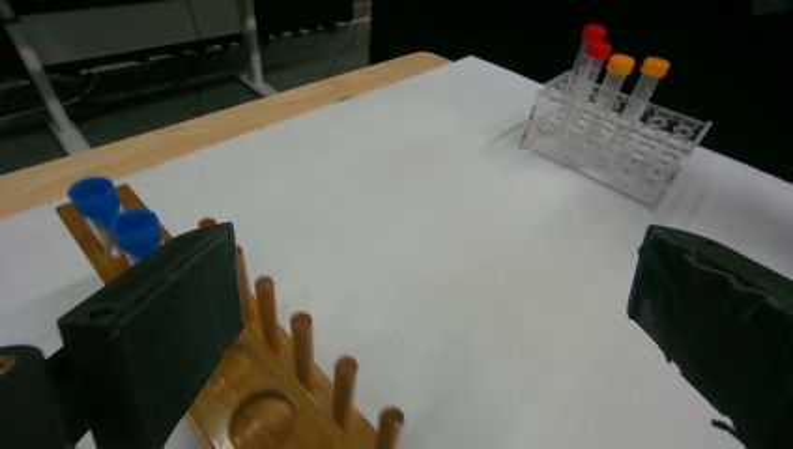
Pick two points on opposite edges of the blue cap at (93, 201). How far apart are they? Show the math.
True size ≈ 1.6 cm
Endpoints: (82, 213), (111, 184)
Apparent size = √((111 − 82)² + (213 − 184)²) = 41 px
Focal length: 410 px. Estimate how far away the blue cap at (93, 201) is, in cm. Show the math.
Depth = focal length × true size ÷ apparent size = 410 × 1.6 ÷ 41 = 16.0 cm
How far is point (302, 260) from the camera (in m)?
0.312
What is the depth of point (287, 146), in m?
0.426
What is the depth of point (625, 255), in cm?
35.1
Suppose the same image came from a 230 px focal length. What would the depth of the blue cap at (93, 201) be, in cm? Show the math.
Depth = focal length × true size ÷ apparent size = 230 × 1.6 ÷ 41 = 9.0 cm
